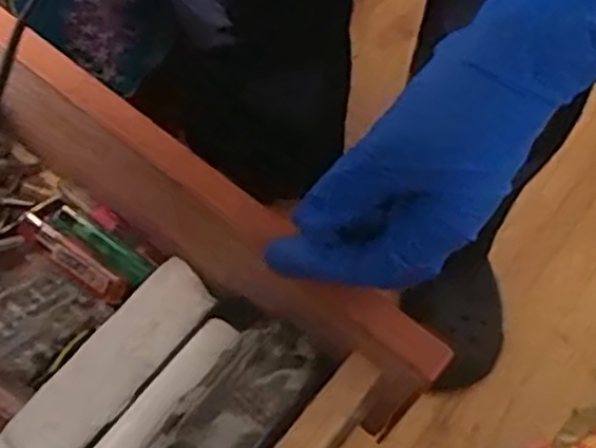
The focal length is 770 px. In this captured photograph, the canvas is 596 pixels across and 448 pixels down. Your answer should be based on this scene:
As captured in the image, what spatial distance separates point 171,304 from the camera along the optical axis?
45.7 cm

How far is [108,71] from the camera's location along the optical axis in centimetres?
73.1

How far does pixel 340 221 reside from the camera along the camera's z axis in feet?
1.055

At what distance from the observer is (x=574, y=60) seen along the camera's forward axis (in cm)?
26.9

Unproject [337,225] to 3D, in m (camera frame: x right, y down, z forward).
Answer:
(0.016, 0.001, 0.326)

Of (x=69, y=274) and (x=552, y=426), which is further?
(x=552, y=426)

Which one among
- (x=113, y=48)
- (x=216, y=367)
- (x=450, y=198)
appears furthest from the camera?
(x=113, y=48)

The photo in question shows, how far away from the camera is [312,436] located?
373 millimetres

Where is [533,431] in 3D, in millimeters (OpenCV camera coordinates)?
(248, 219, 856)

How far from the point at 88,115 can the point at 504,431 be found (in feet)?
1.997

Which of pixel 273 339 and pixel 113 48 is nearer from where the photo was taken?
pixel 273 339

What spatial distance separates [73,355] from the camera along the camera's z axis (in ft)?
1.448

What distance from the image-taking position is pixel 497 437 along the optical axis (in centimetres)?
84.8

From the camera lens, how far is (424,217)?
306mm

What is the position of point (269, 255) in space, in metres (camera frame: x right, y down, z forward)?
(-0.013, 0.014, 0.354)

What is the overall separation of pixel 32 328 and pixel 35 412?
0.066 meters

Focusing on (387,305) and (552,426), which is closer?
(387,305)

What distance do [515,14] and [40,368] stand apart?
338 mm

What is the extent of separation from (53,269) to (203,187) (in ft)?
0.459

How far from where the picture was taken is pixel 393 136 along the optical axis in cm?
30.2

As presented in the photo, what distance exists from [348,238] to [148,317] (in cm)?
17.6

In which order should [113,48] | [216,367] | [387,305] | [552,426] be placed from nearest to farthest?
[387,305] < [216,367] < [113,48] < [552,426]

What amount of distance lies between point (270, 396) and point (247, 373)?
0.017 metres
